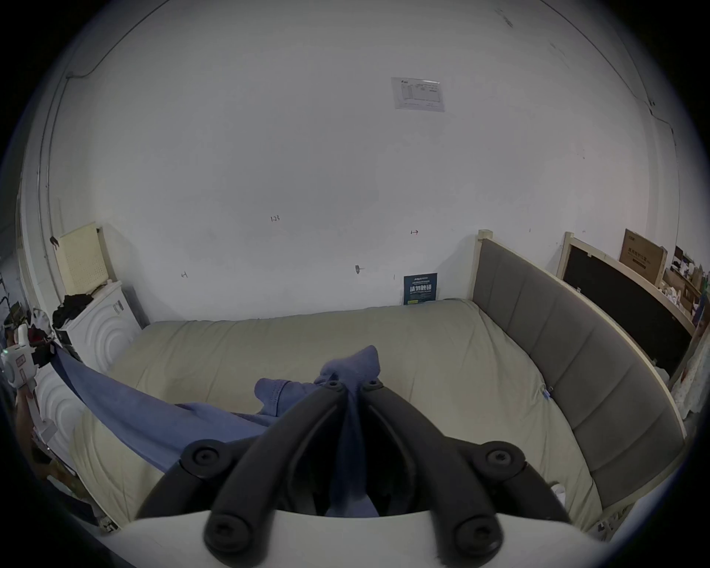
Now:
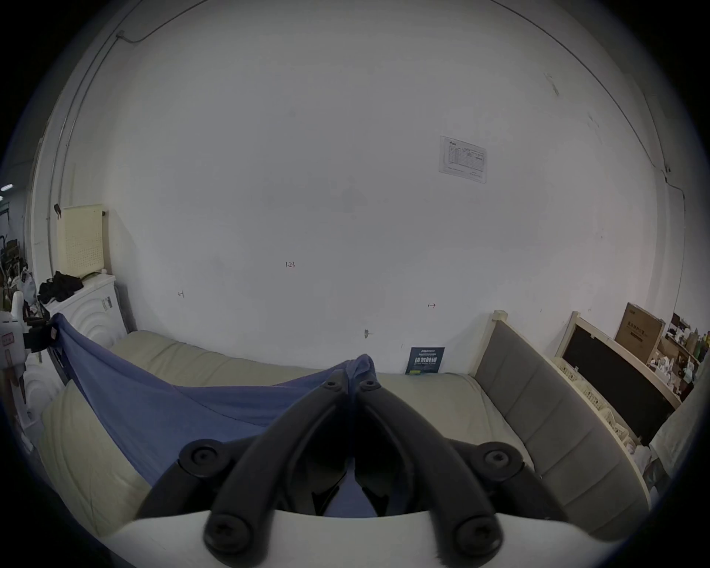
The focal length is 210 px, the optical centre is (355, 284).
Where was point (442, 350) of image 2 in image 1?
[434, 276]
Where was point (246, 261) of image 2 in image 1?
[235, 226]
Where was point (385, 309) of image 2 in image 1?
[369, 242]
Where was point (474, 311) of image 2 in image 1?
[458, 234]
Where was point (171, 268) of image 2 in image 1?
[170, 254]
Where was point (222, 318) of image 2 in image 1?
[224, 285]
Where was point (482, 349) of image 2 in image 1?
[474, 271]
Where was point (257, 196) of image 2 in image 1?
[233, 166]
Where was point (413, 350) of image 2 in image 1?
[406, 279]
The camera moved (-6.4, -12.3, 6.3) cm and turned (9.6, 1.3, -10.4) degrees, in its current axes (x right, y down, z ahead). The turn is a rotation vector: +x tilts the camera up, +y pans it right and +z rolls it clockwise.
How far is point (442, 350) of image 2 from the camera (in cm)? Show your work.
In image 1: (434, 276)
Lens distortion: too large to triangulate
Estimated depth ≈ 94.6 cm
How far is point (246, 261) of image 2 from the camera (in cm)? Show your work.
In image 1: (235, 226)
Lens distortion: too large to triangulate
Estimated depth ≈ 80.7 cm
